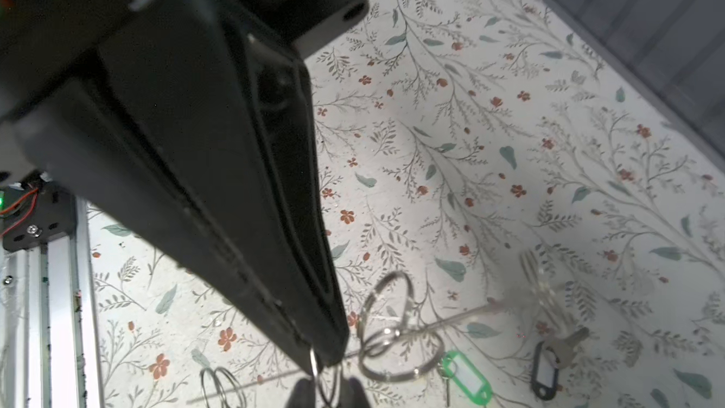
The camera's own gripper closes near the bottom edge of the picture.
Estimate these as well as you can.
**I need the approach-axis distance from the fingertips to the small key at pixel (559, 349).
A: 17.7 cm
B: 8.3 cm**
A

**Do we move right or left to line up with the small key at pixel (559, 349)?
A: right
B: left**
A

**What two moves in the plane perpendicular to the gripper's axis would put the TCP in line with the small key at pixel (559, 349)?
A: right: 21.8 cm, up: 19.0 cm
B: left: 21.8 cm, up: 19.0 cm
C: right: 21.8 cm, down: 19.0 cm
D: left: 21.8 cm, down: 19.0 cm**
C

